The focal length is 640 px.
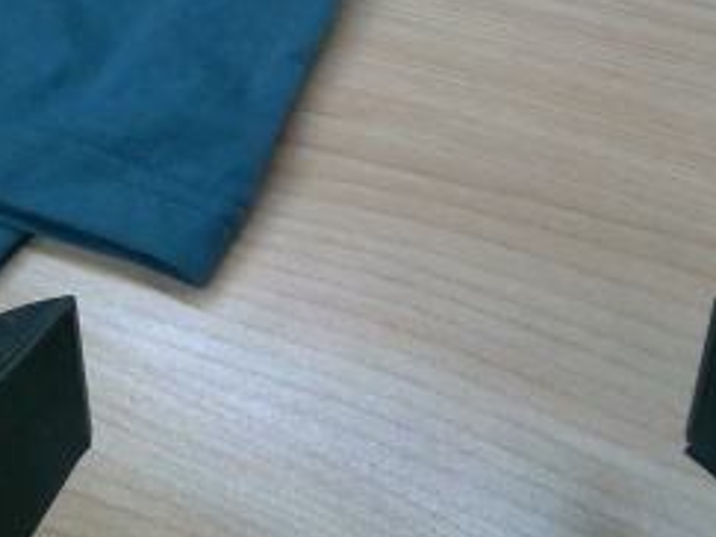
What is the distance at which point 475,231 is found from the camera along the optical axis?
15.8cm

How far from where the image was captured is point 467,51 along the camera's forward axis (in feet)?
0.64

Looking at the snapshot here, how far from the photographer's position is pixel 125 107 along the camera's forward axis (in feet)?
0.56

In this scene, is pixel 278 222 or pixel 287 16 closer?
pixel 278 222

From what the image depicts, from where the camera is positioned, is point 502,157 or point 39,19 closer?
point 502,157

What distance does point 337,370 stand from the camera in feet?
0.46

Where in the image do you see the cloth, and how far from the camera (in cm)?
(4, 87), 18.2 cm

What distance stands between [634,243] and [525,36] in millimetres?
78

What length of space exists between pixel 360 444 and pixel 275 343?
0.03 meters

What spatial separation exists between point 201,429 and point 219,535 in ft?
0.07

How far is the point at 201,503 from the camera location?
5.01 inches

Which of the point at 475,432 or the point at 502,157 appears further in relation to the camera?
the point at 502,157

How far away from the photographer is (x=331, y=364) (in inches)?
5.58

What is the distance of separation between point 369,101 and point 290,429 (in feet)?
0.32

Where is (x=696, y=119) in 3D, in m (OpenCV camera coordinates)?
(0.089, -0.039, 0.173)

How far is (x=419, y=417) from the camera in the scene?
0.13m

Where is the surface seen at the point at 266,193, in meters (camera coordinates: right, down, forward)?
(-0.024, -0.020, 0.169)

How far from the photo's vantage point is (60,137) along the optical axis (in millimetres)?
162
